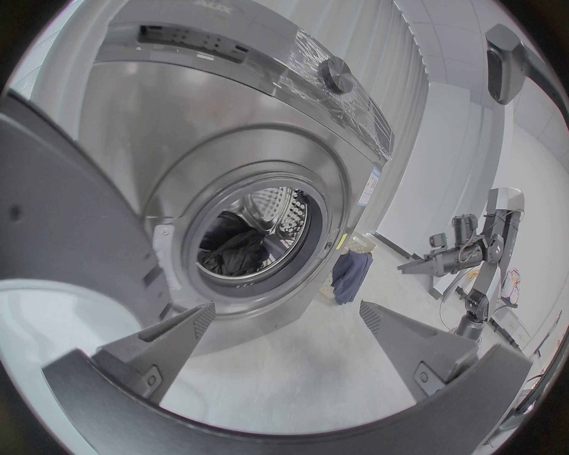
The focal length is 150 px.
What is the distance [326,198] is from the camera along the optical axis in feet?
1.02

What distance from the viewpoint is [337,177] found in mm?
293

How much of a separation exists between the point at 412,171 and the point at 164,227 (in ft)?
8.79

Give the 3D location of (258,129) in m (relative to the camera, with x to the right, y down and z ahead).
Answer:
(-0.032, -0.121, 0.168)

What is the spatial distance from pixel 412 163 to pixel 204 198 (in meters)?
2.65

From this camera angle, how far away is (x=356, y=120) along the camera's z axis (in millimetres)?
218

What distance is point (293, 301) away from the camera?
489 mm

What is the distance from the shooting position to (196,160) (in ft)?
0.50

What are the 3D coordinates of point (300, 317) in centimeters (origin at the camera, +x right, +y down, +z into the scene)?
(7.5, 41.3, 64.4)

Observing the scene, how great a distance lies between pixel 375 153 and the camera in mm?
308

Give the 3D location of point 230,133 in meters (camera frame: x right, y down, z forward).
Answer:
(-0.062, -0.107, 0.154)

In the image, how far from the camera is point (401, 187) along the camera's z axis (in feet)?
6.24

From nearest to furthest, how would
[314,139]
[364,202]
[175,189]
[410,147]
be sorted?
[175,189] → [314,139] → [364,202] → [410,147]

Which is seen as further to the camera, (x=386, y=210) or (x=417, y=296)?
(x=386, y=210)

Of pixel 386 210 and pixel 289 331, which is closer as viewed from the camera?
pixel 289 331

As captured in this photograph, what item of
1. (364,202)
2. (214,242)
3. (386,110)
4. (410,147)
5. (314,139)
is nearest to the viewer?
(314,139)

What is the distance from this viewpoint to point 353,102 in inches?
7.90

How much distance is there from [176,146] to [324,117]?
0.658ft

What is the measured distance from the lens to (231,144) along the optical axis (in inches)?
6.47

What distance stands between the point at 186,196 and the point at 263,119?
0.433ft

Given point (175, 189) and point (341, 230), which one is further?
point (341, 230)

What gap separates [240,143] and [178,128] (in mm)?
73

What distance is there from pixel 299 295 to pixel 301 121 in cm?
47.9
